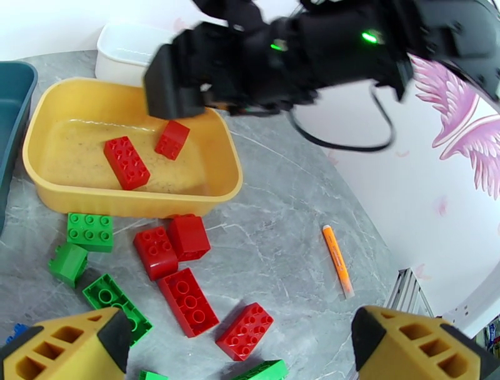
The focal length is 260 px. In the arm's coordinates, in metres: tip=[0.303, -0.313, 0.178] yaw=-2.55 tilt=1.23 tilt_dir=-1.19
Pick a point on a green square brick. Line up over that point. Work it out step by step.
Green square brick: at (68, 265)
Where the gripper would land: (149, 347)
Offset right in the picture ≈ -0.088 m
Offset up in the picture ≈ 0.048 m
Picture right, in the arm's axes = (cos(yaw), sin(yaw)) = (cos(-2.55), sin(-2.55)) = (-0.830, -0.558)
Picture up, in the arm's axes = (-sin(yaw), cos(yaw)) = (0.558, -0.830)
Move = offset right × picture right + offset up × picture up = -0.088 × (-0.830, -0.558) + 0.048 × (0.558, -0.830) = (0.100, 0.009) m
Target = tip + move = (0.303, -0.313) + (0.100, 0.009) = (0.403, -0.304) m
Length of the move = √(0.100² + 0.009²) = 0.100 m
Lined up before moving (within 0.02 m)? 0.100 ≥ 0.02, so no
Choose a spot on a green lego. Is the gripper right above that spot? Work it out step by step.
Green lego: at (89, 231)
Where the gripper would land: (149, 347)
Offset right in the picture ≈ -0.079 m
Offset up in the picture ≈ 0.090 m
Picture right, in the arm's axes = (cos(yaw), sin(yaw)) = (cos(-2.55), sin(-2.55)) = (-0.830, -0.558)
Picture up, in the arm's axes = (-sin(yaw), cos(yaw)) = (0.558, -0.830)
Move = offset right × picture right + offset up × picture up = -0.079 × (-0.830, -0.558) + 0.090 × (0.558, -0.830) = (0.116, -0.031) m
Target = tip + move = (0.303, -0.313) + (0.116, -0.031) = (0.419, -0.344) m
Length of the move = √(0.116² + (-0.031)²) = 0.120 m
Lined up (within 0.02 m)? 0.120 ≥ 0.02, so no
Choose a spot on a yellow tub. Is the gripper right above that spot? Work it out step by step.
Yellow tub: at (79, 114)
Where the gripper would land: (149, 347)
Offset right in the picture ≈ -0.159 m
Offset up in the picture ≈ 0.239 m
Picture right, in the arm's axes = (cos(yaw), sin(yaw)) = (cos(-2.55), sin(-2.55)) = (-0.830, -0.558)
Picture up, in the arm's axes = (-sin(yaw), cos(yaw)) = (0.558, -0.830)
Move = offset right × picture right + offset up × picture up = -0.159 × (-0.830, -0.558) + 0.239 × (0.558, -0.830) = (0.265, -0.110) m
Target = tip + move = (0.303, -0.313) + (0.265, -0.110) = (0.568, -0.423) m
Length of the move = √(0.265² + (-0.110)²) = 0.287 m
Lined up (within 0.02 m)? 0.287 ≥ 0.02, so no
